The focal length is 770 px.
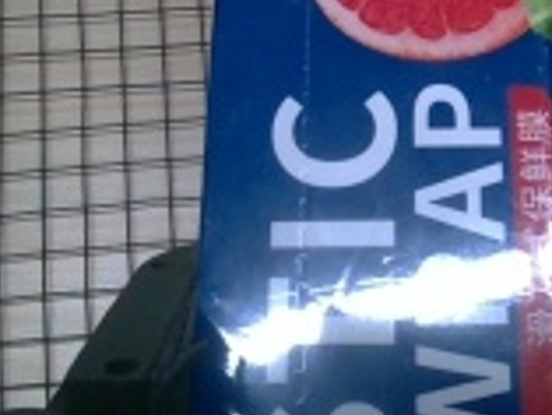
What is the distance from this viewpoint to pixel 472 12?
86 mm

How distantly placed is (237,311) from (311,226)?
12 mm

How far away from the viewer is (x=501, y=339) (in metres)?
0.08

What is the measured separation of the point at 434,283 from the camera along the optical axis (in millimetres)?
79

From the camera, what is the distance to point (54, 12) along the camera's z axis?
0.862 feet

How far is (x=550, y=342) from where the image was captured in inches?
3.02

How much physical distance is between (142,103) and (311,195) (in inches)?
7.05

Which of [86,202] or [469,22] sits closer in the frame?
[469,22]

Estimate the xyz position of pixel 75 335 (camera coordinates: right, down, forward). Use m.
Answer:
(-0.060, 0.039, 0.233)

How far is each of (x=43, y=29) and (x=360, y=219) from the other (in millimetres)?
208

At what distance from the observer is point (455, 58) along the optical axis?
8.5cm

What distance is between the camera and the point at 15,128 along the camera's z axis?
0.827ft

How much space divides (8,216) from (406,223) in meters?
0.19

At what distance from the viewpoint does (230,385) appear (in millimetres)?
79

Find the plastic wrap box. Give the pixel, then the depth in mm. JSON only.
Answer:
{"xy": [409, 286], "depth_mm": 79}

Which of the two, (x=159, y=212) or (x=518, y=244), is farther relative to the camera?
(x=159, y=212)

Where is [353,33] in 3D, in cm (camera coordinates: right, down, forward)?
(0.9, -2.0, 8.7)
